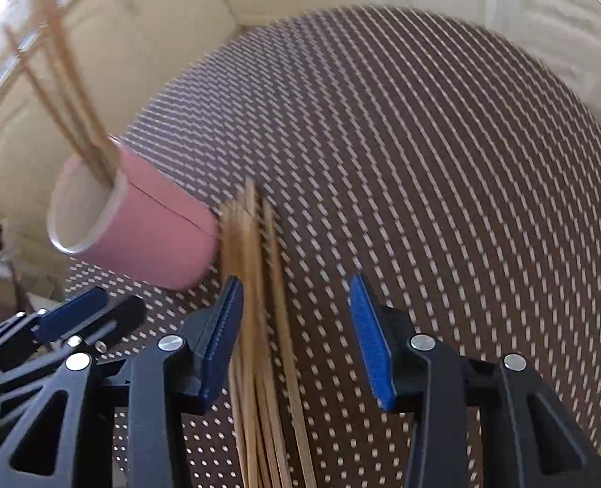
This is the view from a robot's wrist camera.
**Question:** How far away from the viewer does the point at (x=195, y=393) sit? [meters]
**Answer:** It's about 0.067 m away.

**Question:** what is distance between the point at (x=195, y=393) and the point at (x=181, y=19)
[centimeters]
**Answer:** Looks like 143.6 cm.

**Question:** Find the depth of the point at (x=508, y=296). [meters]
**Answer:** About 0.165 m from the camera.

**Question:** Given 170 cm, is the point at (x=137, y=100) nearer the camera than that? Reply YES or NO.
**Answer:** YES

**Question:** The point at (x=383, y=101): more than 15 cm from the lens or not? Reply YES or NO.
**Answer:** YES

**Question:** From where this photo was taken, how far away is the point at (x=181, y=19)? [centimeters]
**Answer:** About 102.3 cm.

